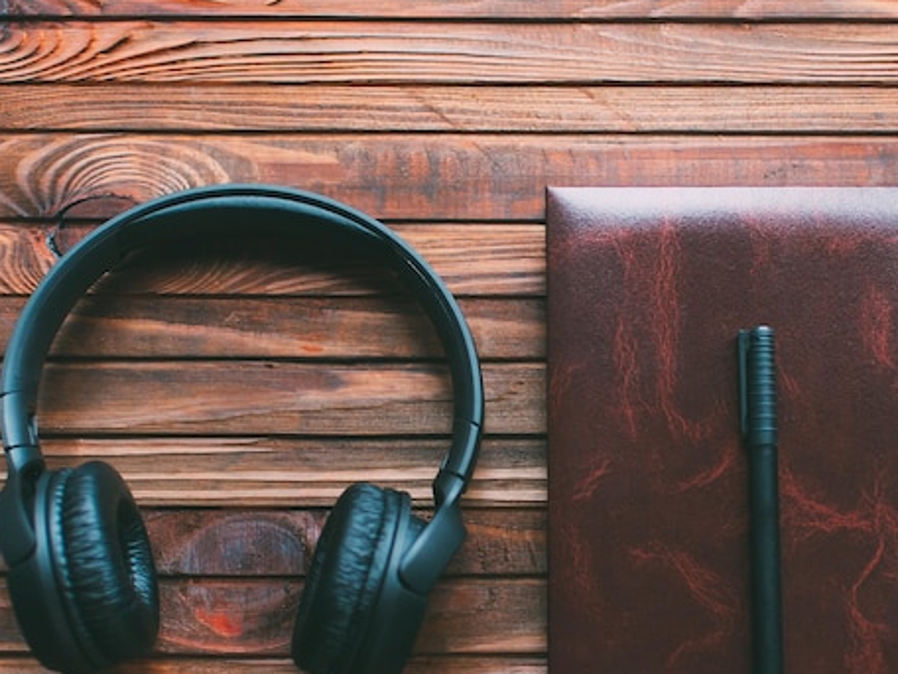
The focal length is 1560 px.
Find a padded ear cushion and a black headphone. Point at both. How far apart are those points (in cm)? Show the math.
Padded ear cushion: at (103, 564), depth: about 53.1 cm
Black headphone: at (107, 529), depth: about 53.5 cm
Gap in the image plane: about 1.2 cm
Depth gap = 53.5 - 53.1 = 0.4 cm
Distance = sqrt(gap in the image plane^2 + depth gap^2) = sqrt(1.2^2 + 0.4^2) = 1.3 cm
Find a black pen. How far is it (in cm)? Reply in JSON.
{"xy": [765, 517], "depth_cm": 57.3}
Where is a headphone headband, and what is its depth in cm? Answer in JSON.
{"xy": [239, 221], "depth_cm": 57.8}
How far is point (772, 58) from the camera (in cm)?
60.8
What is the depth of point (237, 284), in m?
0.60
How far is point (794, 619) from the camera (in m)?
0.58
